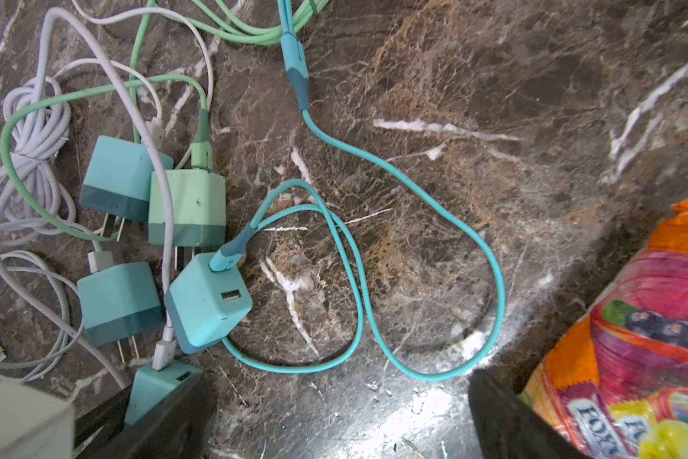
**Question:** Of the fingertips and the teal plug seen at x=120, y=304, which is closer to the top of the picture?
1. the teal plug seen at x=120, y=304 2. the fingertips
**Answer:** 1

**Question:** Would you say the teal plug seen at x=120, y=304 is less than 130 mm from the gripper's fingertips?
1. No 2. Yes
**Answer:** 1

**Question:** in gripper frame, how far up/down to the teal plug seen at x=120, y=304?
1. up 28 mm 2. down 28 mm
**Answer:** 2

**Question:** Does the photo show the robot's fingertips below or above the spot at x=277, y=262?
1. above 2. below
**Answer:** 2

